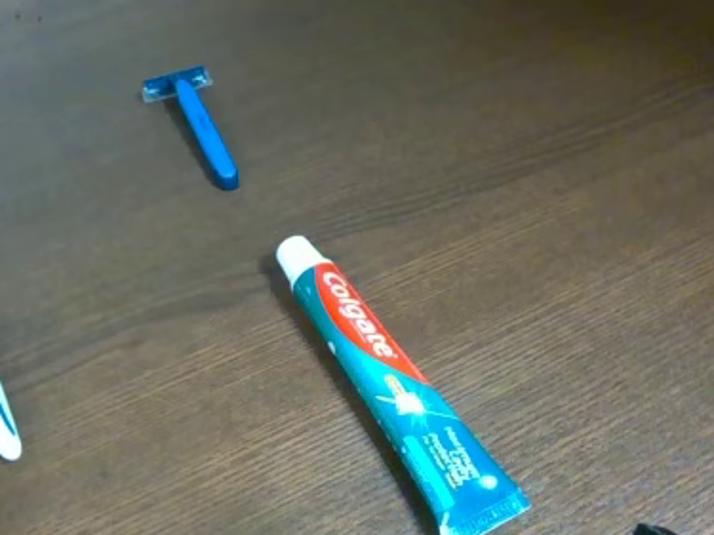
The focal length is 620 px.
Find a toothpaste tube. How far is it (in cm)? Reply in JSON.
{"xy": [473, 494], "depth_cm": 20.9}
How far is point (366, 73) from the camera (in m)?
0.39
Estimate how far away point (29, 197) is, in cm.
33.7
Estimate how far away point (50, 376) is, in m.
0.26
